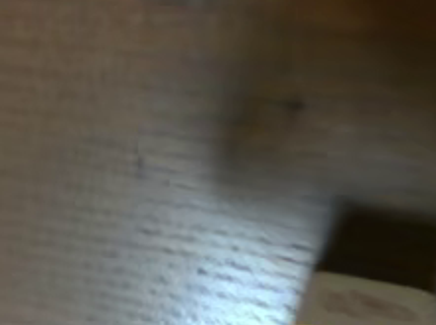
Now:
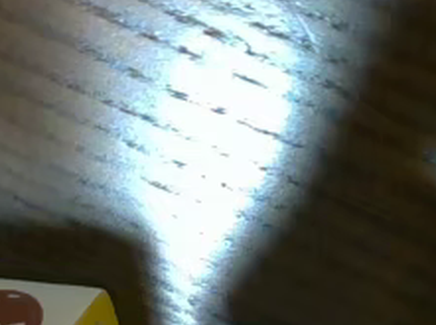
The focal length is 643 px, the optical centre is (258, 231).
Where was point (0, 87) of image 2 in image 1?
out of view
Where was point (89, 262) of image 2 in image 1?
out of view
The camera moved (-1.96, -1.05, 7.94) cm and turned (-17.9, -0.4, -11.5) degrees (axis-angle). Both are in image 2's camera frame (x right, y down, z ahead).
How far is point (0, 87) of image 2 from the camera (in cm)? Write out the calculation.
In image 1: out of view, so can't triangulate
Depth by eye: about 8.7 cm
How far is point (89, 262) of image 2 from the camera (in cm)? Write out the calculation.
In image 1: out of view, so can't triangulate
Depth by eye: about 10.0 cm
